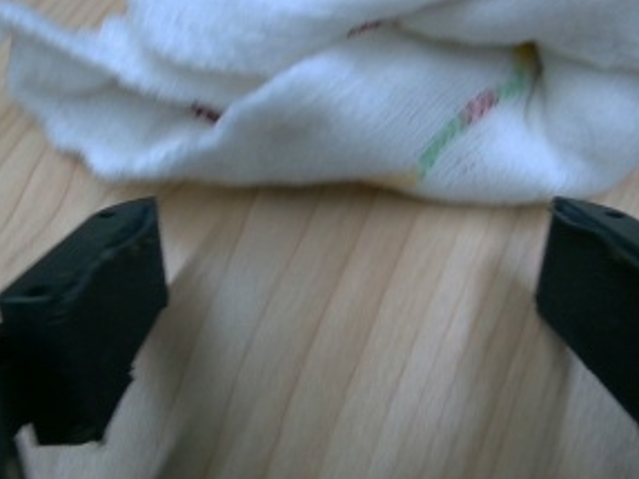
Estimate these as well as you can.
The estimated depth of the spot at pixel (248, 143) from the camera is 9 cm.
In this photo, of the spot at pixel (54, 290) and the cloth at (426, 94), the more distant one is the cloth at (426, 94).
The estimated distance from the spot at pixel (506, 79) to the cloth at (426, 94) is 2 cm.
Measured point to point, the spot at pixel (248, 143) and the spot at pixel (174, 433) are 6 cm apart.
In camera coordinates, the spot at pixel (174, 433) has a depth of 9 cm.
